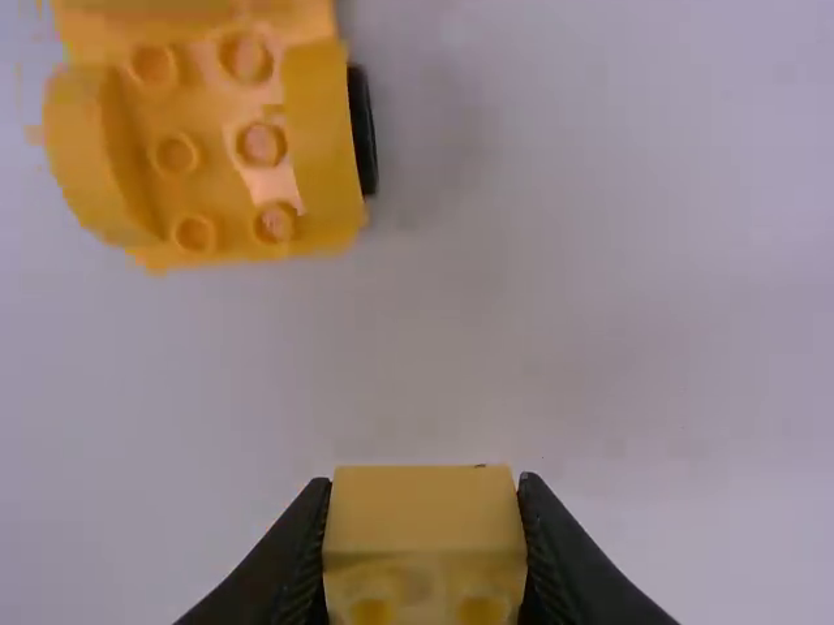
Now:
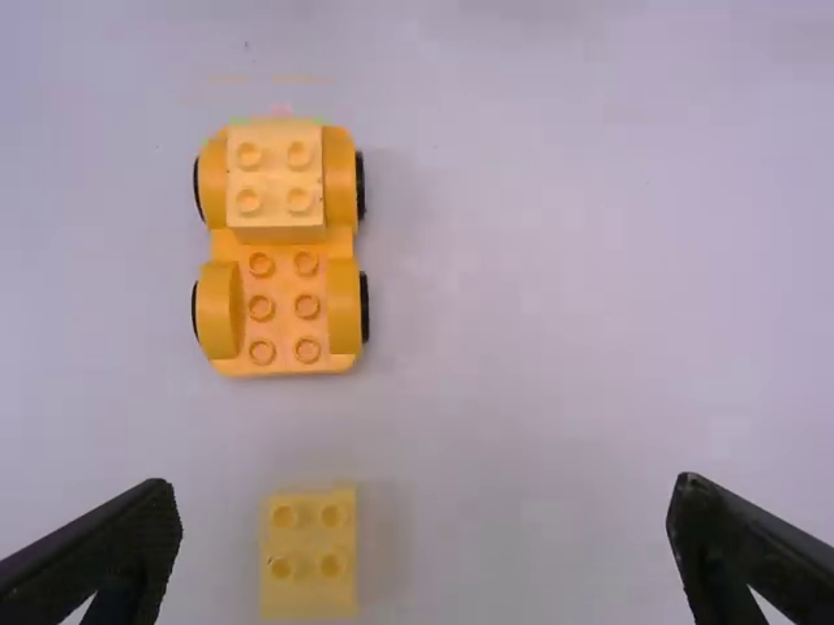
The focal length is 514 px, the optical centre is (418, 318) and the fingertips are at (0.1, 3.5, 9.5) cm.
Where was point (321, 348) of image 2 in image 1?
[295, 217]
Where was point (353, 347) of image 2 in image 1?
[348, 216]
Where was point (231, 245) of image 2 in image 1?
[93, 32]
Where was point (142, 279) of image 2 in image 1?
out of view
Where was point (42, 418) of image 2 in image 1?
out of view
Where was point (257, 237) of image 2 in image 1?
[136, 15]
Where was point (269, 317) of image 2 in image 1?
[194, 168]
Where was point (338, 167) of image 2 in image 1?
out of view
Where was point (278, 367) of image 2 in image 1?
[229, 254]
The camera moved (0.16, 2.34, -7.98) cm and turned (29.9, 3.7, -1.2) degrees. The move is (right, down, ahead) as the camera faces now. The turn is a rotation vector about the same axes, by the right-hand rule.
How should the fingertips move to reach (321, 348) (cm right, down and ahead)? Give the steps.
Same point in image 1: (295, 217)
Lens distortion: small
Without the rotation = (295, 217) rotated by (-29.9, -3.7, 1.2) degrees = (253, 490)
Parallax in y = 490 − 348 = 142 px
Pixels from centre = 490 − 318 = 172 px
Depth = (focal length × move down − pixels from centre × move ahead) / parallax = (514 × 2.34 − 172 × (-7.98)) / 142 = (1202.76 − (-1372.56)) / 142 = 2575.32 / 142 = 18.1 cm
Right of the camera = (x − centre x) × depth / focal length = (321 − 418) × 18.1 / 514 = -3.4 cm
Down from the camera = (y − centre y) × depth / focal length = (348 − 318) × 18.1 / 514 = 1.1 cm
Offset = (right, down, depth) − fingertips = (-3.4, 1.1, 18.1) − (0.1, 3.5, 9.5) = (-3.5, -2.4, 8.6) cm
Between the fingers? no
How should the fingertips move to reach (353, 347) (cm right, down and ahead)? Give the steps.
Same point in image 1: (348, 216)
Lens distortion: small
Without the rotation = (348, 216) rotated by (-29.9, -3.7, 1.2) degrees = (309, 490)
Parallax in y = 490 − 347 = 143 px
Pixels from centre = 490 − 318 = 172 px
Depth = (focal length × move down − pixels from centre × move ahead) / parallax = (514 × 2.34 − 172 × (-7.98)) / 143 = (1202.76 − (-1372.56)) / 143 = 2575.32 / 143 = 18.0 cm
Right of the camera = (x − centre x) × depth / focal length = (353 − 418) × 18.0 / 514 = -2.3 cm
Down from the camera = (y − centre y) × depth / focal length = (347 − 318) × 18.0 / 514 = 1.0 cm
Offset = (right, down, depth) − fingertips = (-2.3, 1.0, 18.0) − (0.1, 3.5, 9.5) = (-2.4, -2.5, 8.5) cm
Between the fingers? no
